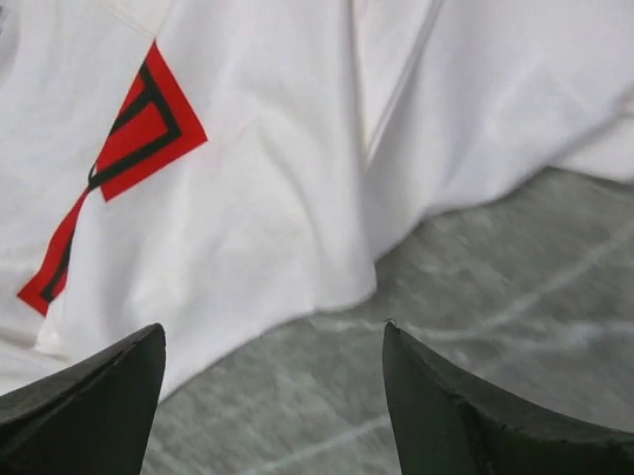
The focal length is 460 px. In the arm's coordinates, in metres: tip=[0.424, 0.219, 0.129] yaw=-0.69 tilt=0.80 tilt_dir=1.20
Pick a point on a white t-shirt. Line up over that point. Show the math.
White t-shirt: at (212, 181)
Going straight down, the gripper lands at: (339, 292)
Gap right in the picture ≈ -0.077 m
Gap up in the picture ≈ 0.060 m
Picture right, in the arm's axes = (cos(yaw), sin(yaw)) = (cos(-0.69), sin(-0.69)) = (0.771, -0.637)
Picture up, in the arm's axes = (-sin(yaw), cos(yaw)) = (0.637, 0.771)
Move = gap right × picture right + gap up × picture up = -0.077 × (0.771, -0.637) + 0.060 × (0.637, 0.771) = (-0.021, 0.095) m
Goal = tip + move = (0.424, 0.219) + (-0.021, 0.095) = (0.403, 0.314) m
Distance to move = √((-0.021)² + 0.095²) = 0.097 m
Lined up before moving (within 0.02 m)? 0.097 ≥ 0.02, so no
